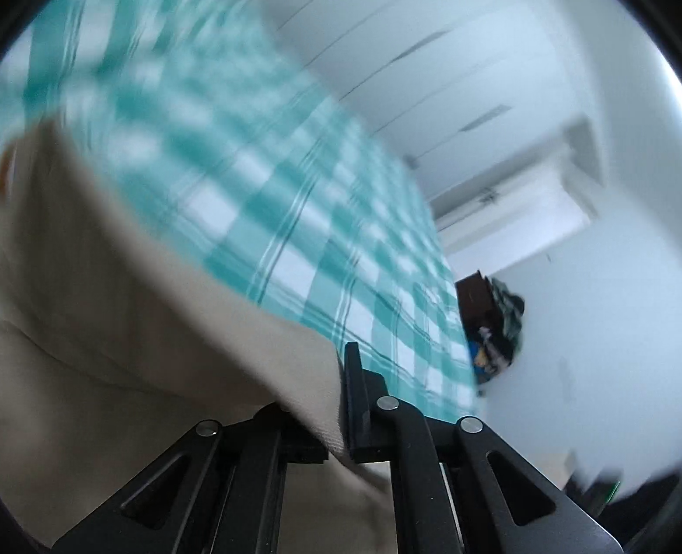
farther from camera (the surface at (470, 77) vs the surface at (313, 132)): surface at (470, 77)
farther from camera (the surface at (331, 273) vs the surface at (535, 128)): surface at (535, 128)
farther from camera (the surface at (219, 228) vs the surface at (530, 400)): surface at (530, 400)
